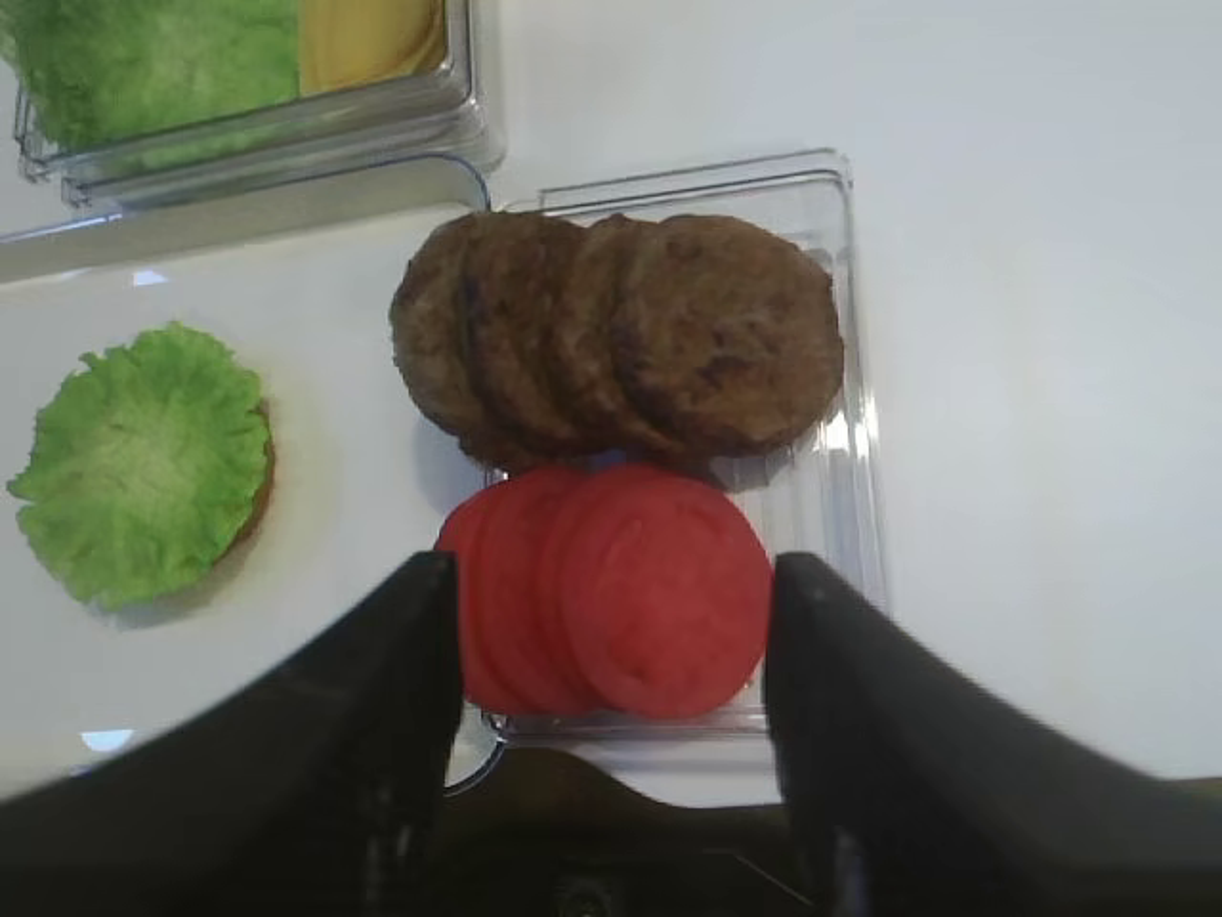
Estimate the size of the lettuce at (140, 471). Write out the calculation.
Real size: about 11.4 cm
Endpoints: (59, 577), (232, 353)
Size in the image = sqrt((232 - 59)^2 + (577 - 353)^2) = 283 px
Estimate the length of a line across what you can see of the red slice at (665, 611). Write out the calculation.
Real size: about 8.0 cm
Endpoints: (665, 474), (665, 717)
Size in the image = 717 - 474 = 243 px
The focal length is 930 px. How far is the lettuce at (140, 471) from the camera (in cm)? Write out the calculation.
Depth = focal length * real size / size in the image = 930 * 11.4 / 283 = 37.5 cm
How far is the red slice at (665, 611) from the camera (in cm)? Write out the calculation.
Depth = focal length * real size / size in the image = 930 * 8.0 / 243 = 30.6 cm
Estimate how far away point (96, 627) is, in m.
0.396
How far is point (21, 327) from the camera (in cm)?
44.3
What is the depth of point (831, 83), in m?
0.382
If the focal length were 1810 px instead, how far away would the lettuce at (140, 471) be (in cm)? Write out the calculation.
Depth = focal length * real size / size in the image = 1810 * 11.4 / 283 = 72.9 cm
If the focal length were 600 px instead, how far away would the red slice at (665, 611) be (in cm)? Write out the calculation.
Depth = focal length * real size / size in the image = 600 * 8.0 / 243 = 19.8 cm
